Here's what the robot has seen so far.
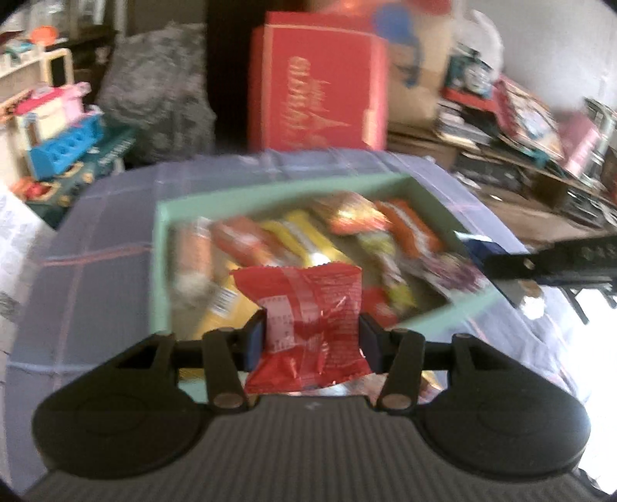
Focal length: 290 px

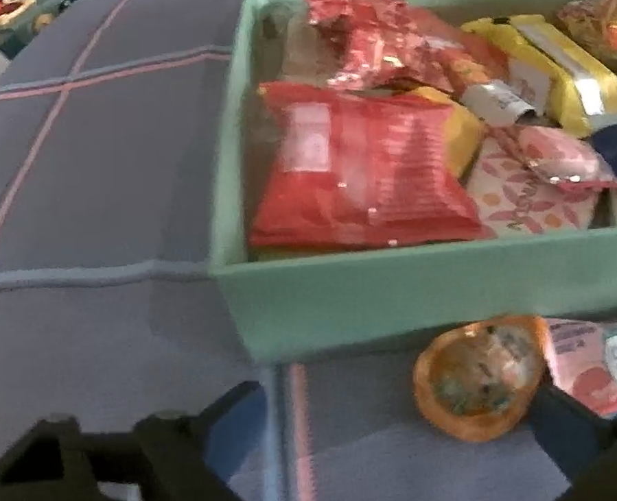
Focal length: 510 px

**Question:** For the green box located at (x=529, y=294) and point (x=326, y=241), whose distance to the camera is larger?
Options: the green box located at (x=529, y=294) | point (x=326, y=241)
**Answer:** point (x=326, y=241)

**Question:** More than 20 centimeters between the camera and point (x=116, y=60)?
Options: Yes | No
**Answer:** Yes

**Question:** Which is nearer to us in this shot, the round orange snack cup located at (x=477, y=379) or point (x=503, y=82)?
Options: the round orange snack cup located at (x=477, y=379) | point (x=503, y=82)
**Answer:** the round orange snack cup located at (x=477, y=379)

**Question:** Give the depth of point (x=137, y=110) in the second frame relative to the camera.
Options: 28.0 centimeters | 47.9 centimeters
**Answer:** 28.0 centimeters

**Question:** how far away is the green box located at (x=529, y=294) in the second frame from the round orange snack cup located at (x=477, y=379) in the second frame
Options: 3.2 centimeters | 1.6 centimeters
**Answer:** 3.2 centimeters

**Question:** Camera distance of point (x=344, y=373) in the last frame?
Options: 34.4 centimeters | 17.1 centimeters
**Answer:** 17.1 centimeters

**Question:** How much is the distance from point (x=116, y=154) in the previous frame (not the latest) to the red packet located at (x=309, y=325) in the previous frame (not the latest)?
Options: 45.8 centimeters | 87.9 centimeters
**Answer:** 87.9 centimeters

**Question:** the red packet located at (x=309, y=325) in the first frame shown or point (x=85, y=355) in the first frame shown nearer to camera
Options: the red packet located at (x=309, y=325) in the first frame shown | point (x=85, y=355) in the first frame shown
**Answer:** the red packet located at (x=309, y=325) in the first frame shown

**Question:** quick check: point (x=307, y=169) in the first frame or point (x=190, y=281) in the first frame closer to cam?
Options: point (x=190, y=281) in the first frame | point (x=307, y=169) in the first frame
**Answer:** point (x=190, y=281) in the first frame

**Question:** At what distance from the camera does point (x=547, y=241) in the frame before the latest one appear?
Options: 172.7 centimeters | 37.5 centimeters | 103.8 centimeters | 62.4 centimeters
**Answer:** 103.8 centimeters

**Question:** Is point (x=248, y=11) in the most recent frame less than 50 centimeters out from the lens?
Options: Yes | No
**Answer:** Yes

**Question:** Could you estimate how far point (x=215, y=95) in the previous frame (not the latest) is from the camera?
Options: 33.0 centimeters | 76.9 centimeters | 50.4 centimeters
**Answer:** 76.9 centimeters

